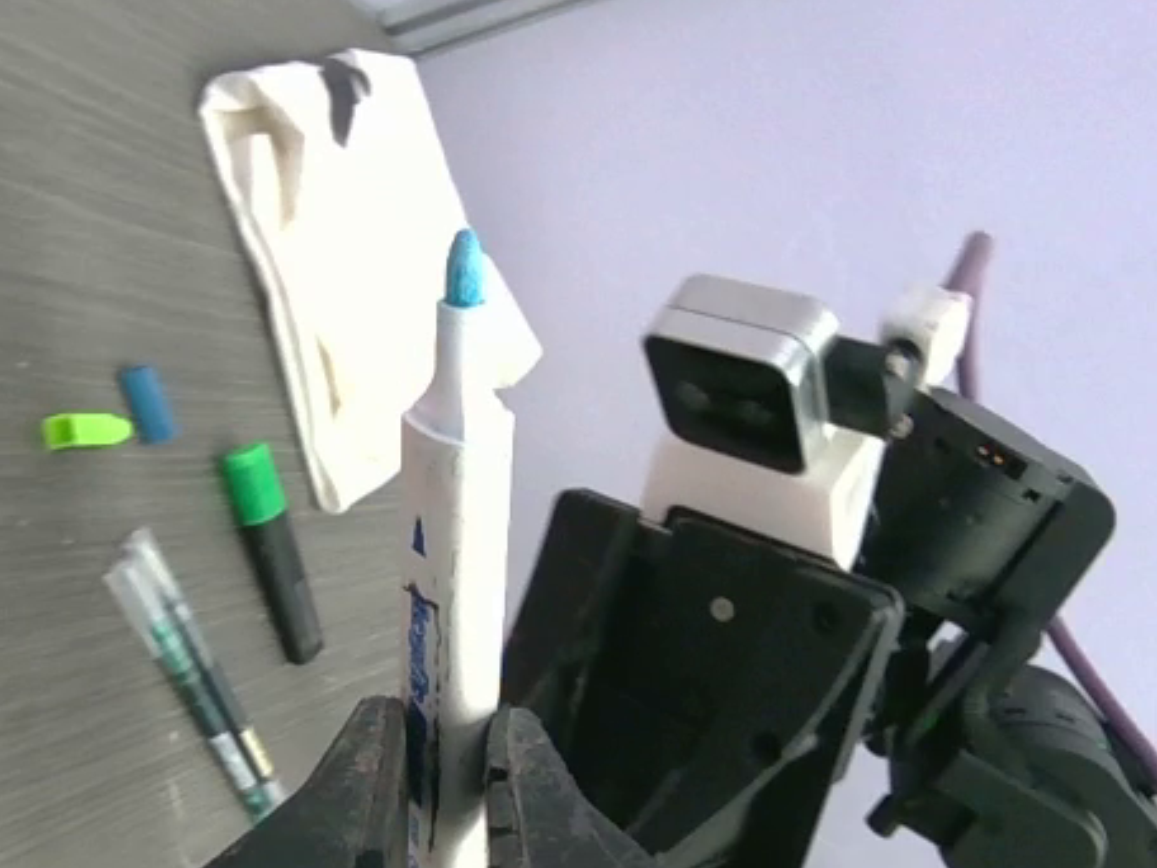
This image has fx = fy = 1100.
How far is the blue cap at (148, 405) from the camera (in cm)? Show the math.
Physical span ≈ 3.2 cm
Edges: (135, 366), (161, 444)
Span in pixels = √((161 − 135)² + (444 − 366)²) = 82 px
Distance from the camera = focal length × physical span / span in pixels = 1100 × 3.2 / 82 = 42.9 cm
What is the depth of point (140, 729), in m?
0.419
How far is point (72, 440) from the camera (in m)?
0.390
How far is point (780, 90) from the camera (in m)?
0.715
